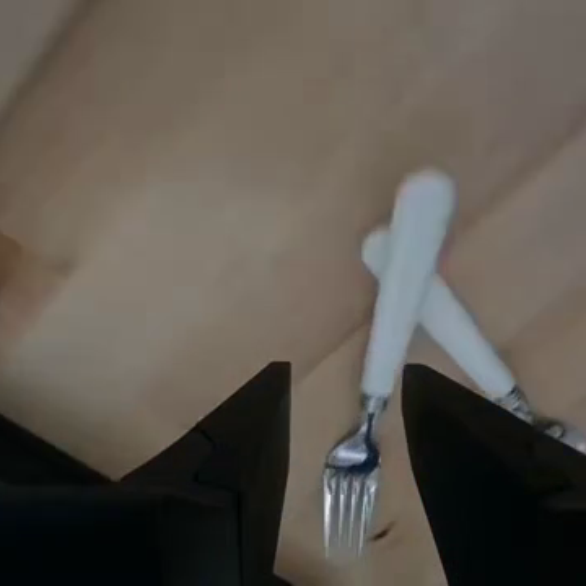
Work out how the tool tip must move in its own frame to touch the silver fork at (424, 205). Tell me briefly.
30 millimetres right, 24 millimetres up and 84 millimetres forward in the hand's frame.

